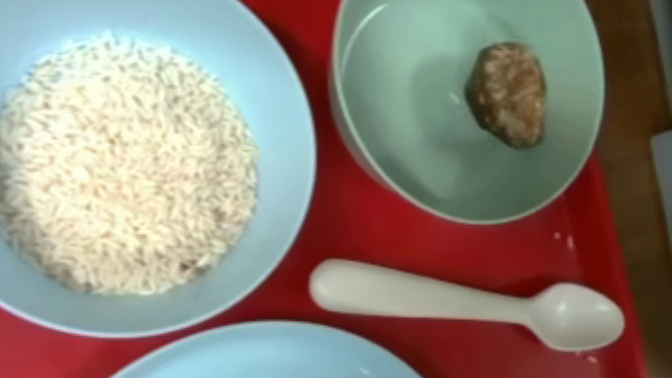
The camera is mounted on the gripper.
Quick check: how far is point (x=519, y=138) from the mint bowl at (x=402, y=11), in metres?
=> ~0.075 m
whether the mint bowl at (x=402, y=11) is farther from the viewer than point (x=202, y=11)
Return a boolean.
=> true
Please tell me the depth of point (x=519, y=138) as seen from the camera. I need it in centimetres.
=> ~28.0 cm
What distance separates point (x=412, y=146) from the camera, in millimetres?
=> ~291 mm
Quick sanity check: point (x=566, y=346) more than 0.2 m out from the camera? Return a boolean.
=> true
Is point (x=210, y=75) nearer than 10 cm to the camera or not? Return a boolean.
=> false
